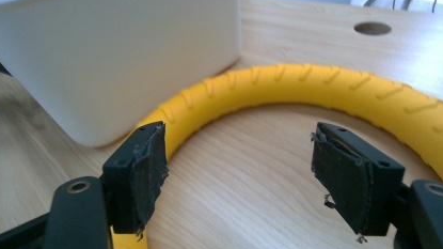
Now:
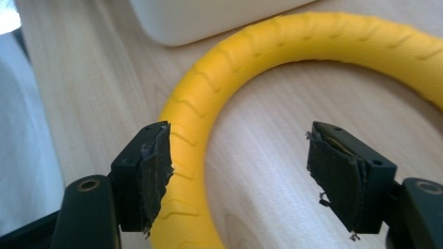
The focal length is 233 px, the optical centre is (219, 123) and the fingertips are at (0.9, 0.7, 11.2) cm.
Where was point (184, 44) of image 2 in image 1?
[112, 141]
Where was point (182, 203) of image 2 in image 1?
out of view
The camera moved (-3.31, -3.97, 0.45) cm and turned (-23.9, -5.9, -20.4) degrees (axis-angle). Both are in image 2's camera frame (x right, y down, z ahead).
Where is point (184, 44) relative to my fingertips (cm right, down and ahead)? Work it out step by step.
In image 1: (112, 141)
Lens distortion: small
Corrected for the turn = (112, 141) rotated by (23.9, 5.9, 20.4) degrees = (150, 7)
Parallax in y = 7 - 44 = -37 px
Pixels from centre = 7 - 123 = -116 px
Depth = (focal length * move down - pixels from centre * move ahead) / parallax = (233 * (-3.97) - (-116) * 0.45) / (-37) = (-925.01 - (-52.2)) / (-37) = -872.81 / (-37) = 23.6 cm
Right of the camera = (x - centre x) * depth / focal length = (184 - 219) * 23.6 / 233 = -3.5 cm
Down from the camera = (y - centre y) * depth / focal length = (44 - 123) * 23.6 / 233 = -8.0 cm
From the fingertips = (right, down, depth) - fingertips = (-3.5, -8.0, 23.6) - (0.9, 0.7, 11.2) = (-4.4, -8.7, 12.4) cm
Between the fingers? no
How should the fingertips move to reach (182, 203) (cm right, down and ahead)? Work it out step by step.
In image 1: out of view, so can't triangulate
Estimated depth: about 14.3 cm
Right of the camera = (x - centre x) * depth / focal length = (182 - 219) * 14.3 / 233 = -2.3 cm
Down from the camera = (y - centre y) * depth / focal length = (203 - 123) * 14.3 / 233 = 4.9 cm
From the fingertips = (right, down, depth) - fingertips = (-2.3, 4.9, 14.3) - (0.9, 0.7, 11.2) = (-3.2, 4.2, 3.1) cm
Between the fingers? no
